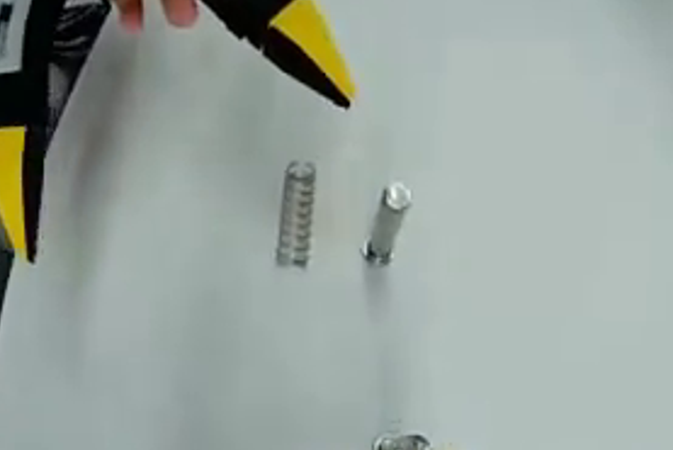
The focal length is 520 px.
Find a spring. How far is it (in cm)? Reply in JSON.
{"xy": [297, 210], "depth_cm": 25.4}
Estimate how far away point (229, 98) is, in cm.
28.1
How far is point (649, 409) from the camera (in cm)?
23.7
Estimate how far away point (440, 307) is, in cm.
24.6
